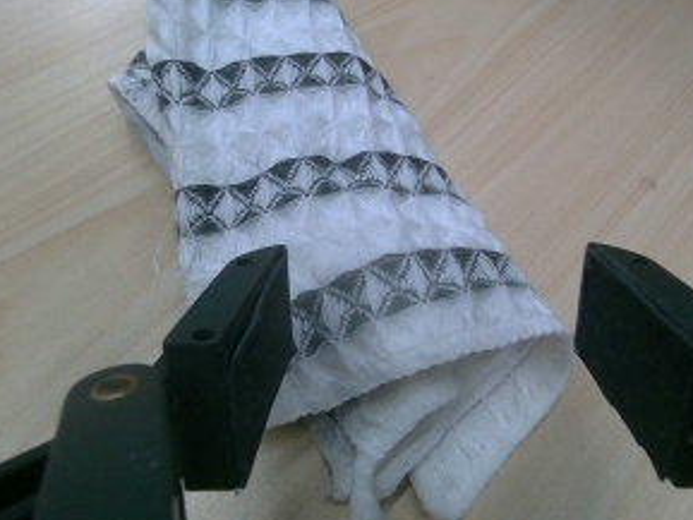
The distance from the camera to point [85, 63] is 18.0 centimeters.
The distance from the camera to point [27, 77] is 17.6 centimeters.
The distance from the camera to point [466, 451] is 12.9 centimeters.
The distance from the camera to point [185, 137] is 13.6 centimeters.
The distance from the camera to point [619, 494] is 12.8 centimeters.
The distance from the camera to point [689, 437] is 6.7 centimeters.
